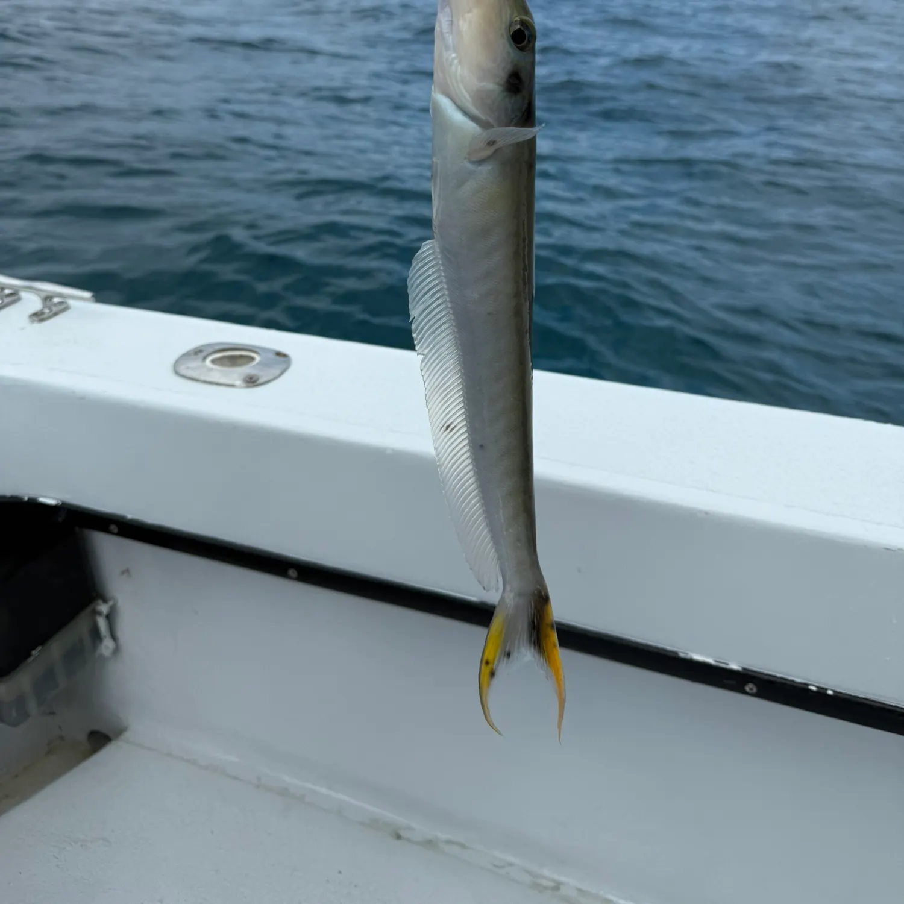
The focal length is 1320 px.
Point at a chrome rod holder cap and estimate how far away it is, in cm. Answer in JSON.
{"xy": [232, 364], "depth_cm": 116.1}
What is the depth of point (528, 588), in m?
0.73
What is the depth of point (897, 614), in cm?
89.4
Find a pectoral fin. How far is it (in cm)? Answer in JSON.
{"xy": [497, 141], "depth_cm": 58.6}
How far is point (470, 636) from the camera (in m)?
1.08
